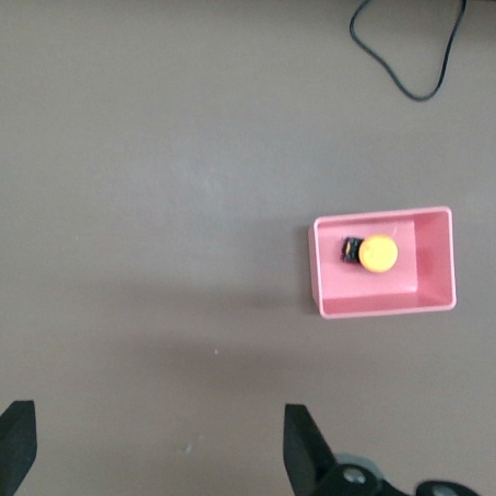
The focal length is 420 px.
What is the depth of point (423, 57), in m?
0.499
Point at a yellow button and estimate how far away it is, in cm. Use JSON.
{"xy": [377, 250], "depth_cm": 43.6}
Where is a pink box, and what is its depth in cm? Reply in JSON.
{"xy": [421, 283], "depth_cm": 51.1}
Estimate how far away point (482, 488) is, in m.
0.528
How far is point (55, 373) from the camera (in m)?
0.556
